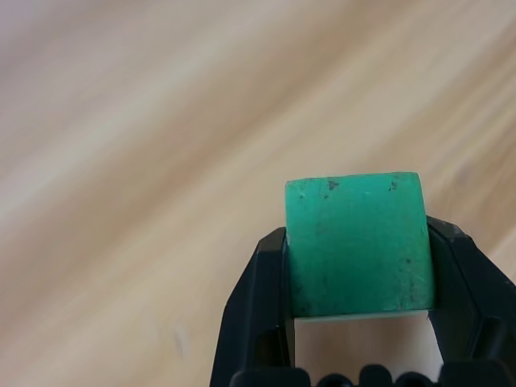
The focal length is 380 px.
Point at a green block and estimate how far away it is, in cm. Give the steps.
Position in the image: (356, 228)
Edges: (354, 176), (364, 314)
Span in pixels = sqrt((364 - 354)**2 + (314 - 176)**2) = 138 px
Actual span ~ 3.8 cm
Depth = focal length * actual span / span in pixels = 380 * 3.8 / 138 = 10.5 cm
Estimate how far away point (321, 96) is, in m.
0.216
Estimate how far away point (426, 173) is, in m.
0.187
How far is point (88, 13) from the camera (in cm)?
27.8
